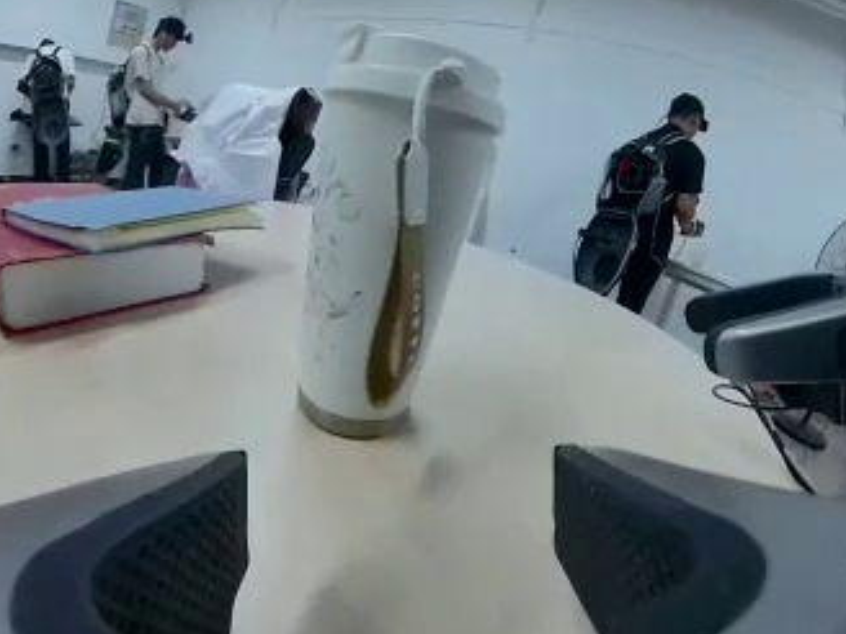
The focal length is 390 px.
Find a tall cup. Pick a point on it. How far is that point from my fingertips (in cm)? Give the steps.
Where the fingertips would meet: pixel (431, 445), depth ≈ 11.0 cm
Tall cup: pixel (385, 243), depth ≈ 17.0 cm
Forward = object depth - fingertip depth = 17.0 - 11.0 = 6.0 cm
Right of the fingertips ≈ -1.6 cm
Down from the fingertips ≈ -6.4 cm
Straight-line distance = √(forward² + right² + down²) = √(6.0² + (-1.6)² + (-6.4)²) = 8.9 cm
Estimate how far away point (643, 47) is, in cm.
243.2
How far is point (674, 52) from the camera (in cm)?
235.1
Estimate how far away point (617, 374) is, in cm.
35.2
